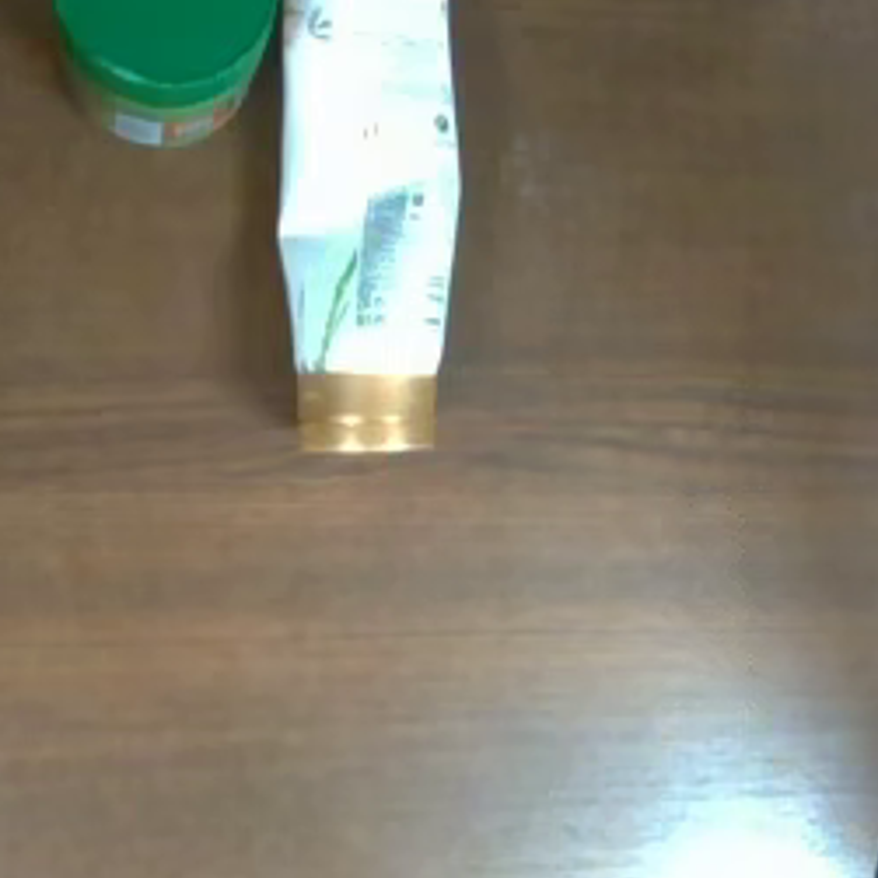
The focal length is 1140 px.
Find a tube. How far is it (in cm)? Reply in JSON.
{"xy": [369, 180], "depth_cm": 38.5}
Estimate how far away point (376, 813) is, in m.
0.434
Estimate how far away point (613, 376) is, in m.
0.443
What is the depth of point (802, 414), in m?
0.457
